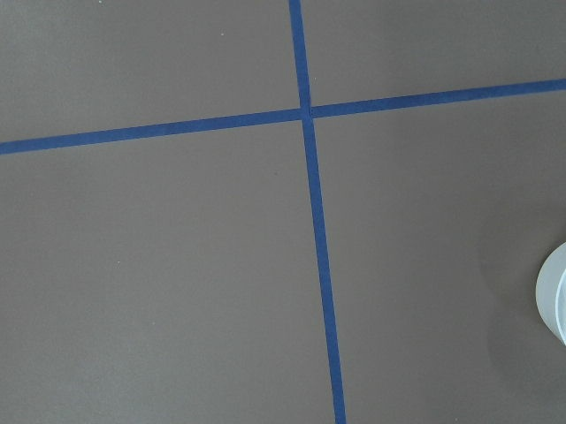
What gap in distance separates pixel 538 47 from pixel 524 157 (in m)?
0.10

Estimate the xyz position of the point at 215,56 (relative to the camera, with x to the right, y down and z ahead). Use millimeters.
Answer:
(-58, -135, 352)

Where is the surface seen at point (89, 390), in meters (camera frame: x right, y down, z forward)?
(-0.176, 0.162, 0.374)

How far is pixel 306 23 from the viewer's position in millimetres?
351

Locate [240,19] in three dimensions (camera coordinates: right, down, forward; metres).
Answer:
(-0.037, -0.165, 0.350)

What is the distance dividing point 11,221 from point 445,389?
42.2 centimetres

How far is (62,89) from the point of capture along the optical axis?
351mm

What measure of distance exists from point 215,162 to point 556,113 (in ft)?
1.00

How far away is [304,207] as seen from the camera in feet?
1.20

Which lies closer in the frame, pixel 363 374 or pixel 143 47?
pixel 143 47

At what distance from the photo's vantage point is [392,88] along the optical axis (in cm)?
35.8

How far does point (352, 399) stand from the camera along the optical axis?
15.00 inches

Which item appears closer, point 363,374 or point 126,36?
point 126,36

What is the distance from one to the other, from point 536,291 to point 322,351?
204 mm

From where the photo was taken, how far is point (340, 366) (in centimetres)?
37.8

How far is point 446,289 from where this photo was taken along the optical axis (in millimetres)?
374

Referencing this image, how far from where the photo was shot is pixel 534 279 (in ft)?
1.23

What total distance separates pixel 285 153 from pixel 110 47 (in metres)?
0.17

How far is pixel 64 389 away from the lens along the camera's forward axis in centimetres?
37.3

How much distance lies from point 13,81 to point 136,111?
0.352ft
